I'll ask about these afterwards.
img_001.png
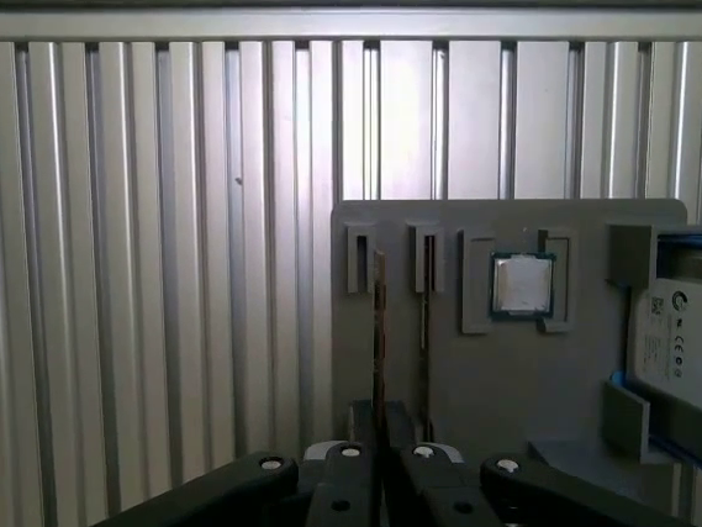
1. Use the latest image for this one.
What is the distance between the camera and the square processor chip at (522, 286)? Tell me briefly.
Around 10.7in.
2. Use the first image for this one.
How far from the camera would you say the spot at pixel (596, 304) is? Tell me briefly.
11.2in, roughly.
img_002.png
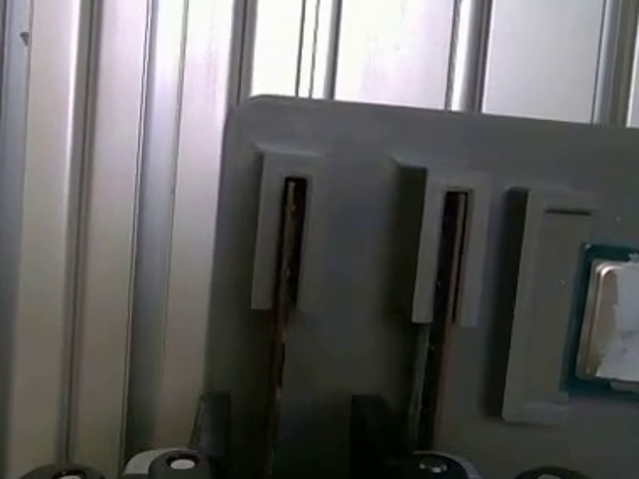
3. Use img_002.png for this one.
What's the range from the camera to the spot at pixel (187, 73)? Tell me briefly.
Depth: 6.6in.
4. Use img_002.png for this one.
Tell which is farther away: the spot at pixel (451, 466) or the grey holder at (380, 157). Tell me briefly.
It would be the grey holder at (380, 157).
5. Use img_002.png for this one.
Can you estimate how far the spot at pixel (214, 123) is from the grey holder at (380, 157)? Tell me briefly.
My estimate is 1.7in.
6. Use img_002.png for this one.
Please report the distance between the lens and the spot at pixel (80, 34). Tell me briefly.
6.4in.
